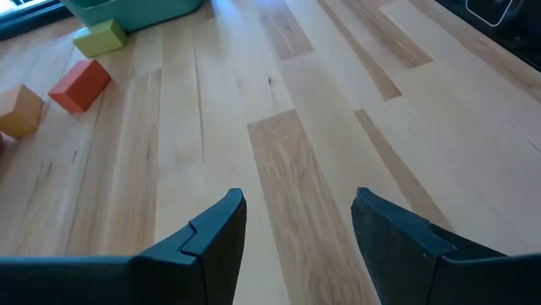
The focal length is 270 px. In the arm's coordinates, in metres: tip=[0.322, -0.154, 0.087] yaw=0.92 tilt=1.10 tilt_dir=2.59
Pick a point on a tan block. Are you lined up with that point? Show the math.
Tan block: pixel (21, 102)
Where the gripper would land if lowered vertically: (316, 271)
Offset right in the image ≈ -0.324 m
Offset up in the image ≈ 0.203 m
Image right, in the arm's axes = (cos(yaw), sin(yaw)) = (cos(0.92), sin(0.92)) = (0.606, 0.796)
Image up, in the arm's axes = (-sin(yaw), cos(yaw)) = (-0.796, 0.606)
Move = offset right * image right + offset up * image up = -0.324 * (0.606, 0.796) + 0.203 * (-0.796, 0.606) = (-0.358, -0.135) m
New position = tip + move = (0.322, -0.154) + (-0.358, -0.135) = (-0.036, -0.289) m
Distance to move = sqrt((-0.358)^2 + (-0.135)^2) = 0.383 m
Lined up (within 0.02 m)? 0.383 >= 0.02, so no
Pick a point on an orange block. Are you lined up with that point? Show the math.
Orange block: pixel (73, 92)
Where the gripper would land if lowered vertically: (316, 271)
Offset right in the image ≈ -0.254 m
Offset up in the image ≈ 0.205 m
Image right, in the arm's axes = (cos(yaw), sin(yaw)) = (cos(0.92), sin(0.92)) = (0.606, 0.796)
Image up, in the arm's axes = (-sin(yaw), cos(yaw)) = (-0.796, 0.606)
Move = offset right * image right + offset up * image up = -0.254 * (0.606, 0.796) + 0.205 * (-0.796, 0.606) = (-0.317, -0.078) m
New position = tip + move = (0.322, -0.154) + (-0.317, -0.078) = (0.005, -0.232) m
Distance to move = sqrt((-0.317)^2 + (-0.078)^2) = 0.326 m
Lined up (within 0.02 m)? 0.326 >= 0.02, so no
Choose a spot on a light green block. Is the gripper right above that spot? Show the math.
Light green block: pixel (100, 38)
Where the gripper would land if lowered vertically: (316, 271)
Offset right in the image ≈ -0.268 m
Offset up in the image ≈ 0.324 m
Image right, in the arm's axes = (cos(yaw), sin(yaw)) = (cos(0.92), sin(0.92)) = (0.606, 0.796)
Image up, in the arm's axes = (-sin(yaw), cos(yaw)) = (-0.796, 0.606)
Move = offset right * image right + offset up * image up = -0.268 * (0.606, 0.796) + 0.324 * (-0.796, 0.606) = (-0.420, -0.017) m
New position = tip + move = (0.322, -0.154) + (-0.420, -0.017) = (-0.098, -0.171) m
Distance to move = sqrt((-0.420)^2 + (-0.017)^2) = 0.420 m
Lined up (within 0.02 m)? 0.420 >= 0.02, so no
